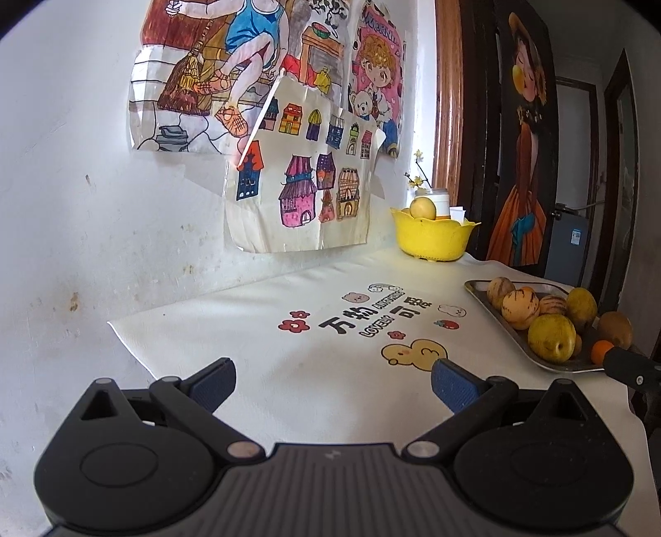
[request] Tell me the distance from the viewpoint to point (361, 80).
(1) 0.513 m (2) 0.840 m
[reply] (1)
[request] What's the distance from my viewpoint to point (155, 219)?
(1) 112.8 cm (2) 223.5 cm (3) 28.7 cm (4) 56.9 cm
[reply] (3)
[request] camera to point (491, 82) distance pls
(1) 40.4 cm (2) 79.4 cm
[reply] (2)
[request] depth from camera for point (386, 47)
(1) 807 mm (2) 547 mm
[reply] (2)
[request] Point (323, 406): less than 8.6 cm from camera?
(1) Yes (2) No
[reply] (2)
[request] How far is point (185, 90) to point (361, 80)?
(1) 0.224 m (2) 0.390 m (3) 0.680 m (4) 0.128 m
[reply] (2)
